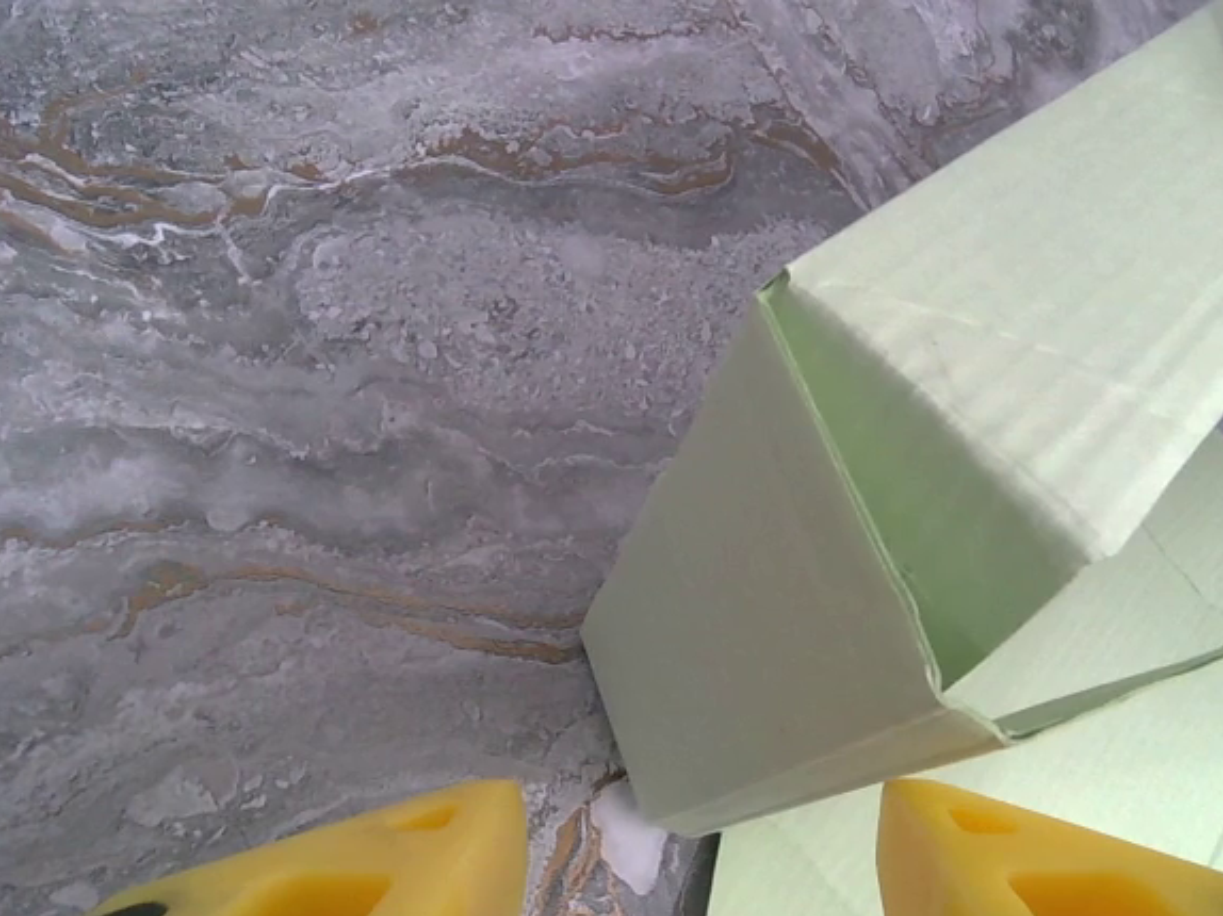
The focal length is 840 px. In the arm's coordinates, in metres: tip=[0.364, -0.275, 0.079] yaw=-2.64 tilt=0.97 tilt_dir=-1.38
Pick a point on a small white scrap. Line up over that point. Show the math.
Small white scrap: at (631, 838)
Where the gripper would land: (553, 858)
Gap right in the picture ≈ 0.014 m
Gap up in the picture ≈ 0.003 m
Picture right, in the arm's axes = (cos(yaw), sin(yaw)) = (cos(-2.64), sin(-2.64)) = (-0.877, -0.481)
Picture up, in the arm's axes = (-sin(yaw), cos(yaw)) = (0.481, -0.877)
Move = gap right · picture right + gap up · picture up = 0.014 · (-0.877, -0.481) + 0.003 · (0.481, -0.877) = (-0.011, -0.009) m
Target = tip + move = (0.364, -0.275) + (-0.011, -0.009) = (0.353, -0.284) m
Length of the move = √((-0.011)² + (-0.009)²) = 0.014 m
Already lined up (within 0.02 m)? 0.014 < 0.02, so yes
